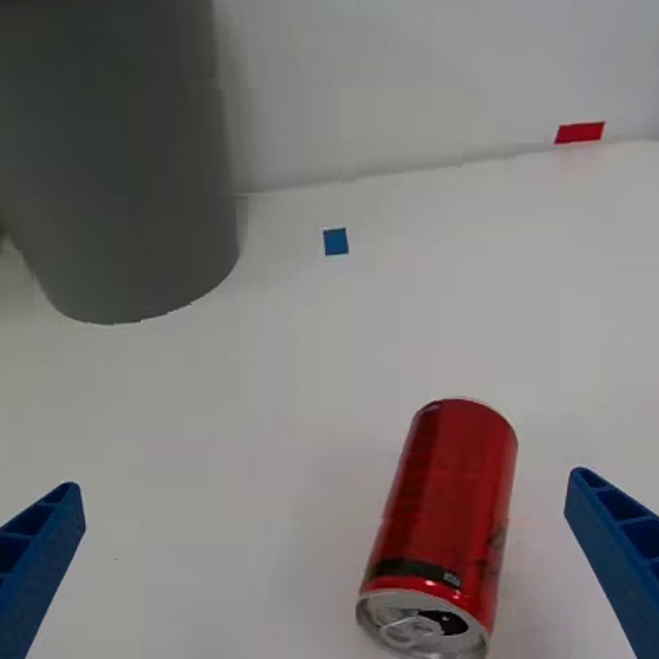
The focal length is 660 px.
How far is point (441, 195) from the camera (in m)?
0.569
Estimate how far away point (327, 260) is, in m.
0.507
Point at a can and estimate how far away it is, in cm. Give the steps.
Location: (446, 532)
Opposite edges: (382, 518), (503, 545)
Size in the image = sqrt((503 - 382)**2 + (545 - 518)**2) = 124 px
Real size ~ 5.0 cm
Depth = focal length * real size / size in the image = 660 * 5.0 / 124 = 26.6 cm
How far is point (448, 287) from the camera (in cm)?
46.3
